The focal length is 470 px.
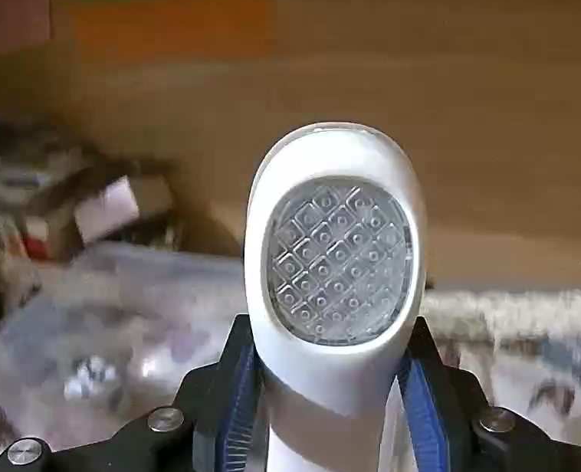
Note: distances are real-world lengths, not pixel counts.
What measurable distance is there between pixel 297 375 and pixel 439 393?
3.1cm

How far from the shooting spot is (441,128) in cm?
37.7

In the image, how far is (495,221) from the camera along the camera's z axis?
0.406 metres

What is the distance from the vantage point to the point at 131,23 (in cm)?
38.9

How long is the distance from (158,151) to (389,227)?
39.3 cm

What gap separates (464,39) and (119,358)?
377 mm

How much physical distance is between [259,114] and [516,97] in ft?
0.732

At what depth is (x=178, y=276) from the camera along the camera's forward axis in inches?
15.01

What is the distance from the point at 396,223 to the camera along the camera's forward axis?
3.81 inches

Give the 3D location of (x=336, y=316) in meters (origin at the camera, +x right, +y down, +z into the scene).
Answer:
(0.010, 0.017, 0.098)

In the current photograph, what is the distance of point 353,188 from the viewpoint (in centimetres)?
9.5

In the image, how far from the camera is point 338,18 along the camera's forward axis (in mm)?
351

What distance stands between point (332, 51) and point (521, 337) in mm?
279

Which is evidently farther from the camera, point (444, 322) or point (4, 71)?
point (4, 71)

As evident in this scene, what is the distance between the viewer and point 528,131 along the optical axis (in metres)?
0.358

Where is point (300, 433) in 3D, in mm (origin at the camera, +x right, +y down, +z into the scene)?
(2, 48, 108)

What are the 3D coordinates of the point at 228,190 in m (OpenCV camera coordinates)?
(-0.060, -0.044, 0.453)

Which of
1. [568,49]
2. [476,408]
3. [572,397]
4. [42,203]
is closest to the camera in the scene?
[476,408]

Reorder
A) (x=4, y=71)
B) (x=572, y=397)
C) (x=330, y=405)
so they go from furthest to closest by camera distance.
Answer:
(x=4, y=71) > (x=572, y=397) > (x=330, y=405)

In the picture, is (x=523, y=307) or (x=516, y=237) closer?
(x=523, y=307)

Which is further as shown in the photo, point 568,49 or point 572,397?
point 568,49

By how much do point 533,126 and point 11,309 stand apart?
515mm

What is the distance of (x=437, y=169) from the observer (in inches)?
15.59
